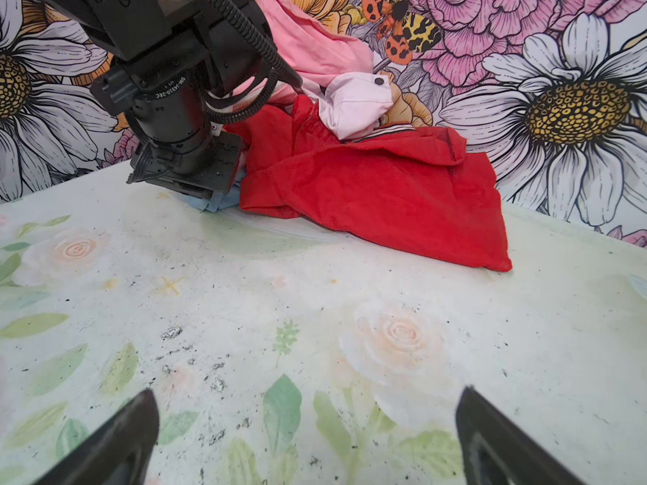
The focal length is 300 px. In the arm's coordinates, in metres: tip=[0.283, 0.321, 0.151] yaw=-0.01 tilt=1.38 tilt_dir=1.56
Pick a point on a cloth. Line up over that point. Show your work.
Cloth: pixel (399, 188)
Going straight down, the gripper lands: below the picture
Gap right in the picture ≈ 0.128 m
Gap up in the picture ≈ 0.300 m
Picture right, in the arm's axes = (cos(yaw), sin(yaw)) = (cos(-0.01), sin(-0.01)) = (1.000, -0.010)
Picture up, in the arm's axes = (-sin(yaw), cos(yaw)) = (0.010, 1.000)
Move = gap right × picture right + gap up × picture up = 0.128 × (1.000, -0.010) + 0.300 × (0.010, 1.000) = (0.131, 0.299) m
Target = tip + move = (0.283, 0.321) + (0.131, 0.299) = (0.414, 0.620) m
Length of the move = √(0.131² + 0.299²) = 0.326 m
Lined up before moving (within 0.02 m)? 0.326 ≥ 0.02, so no
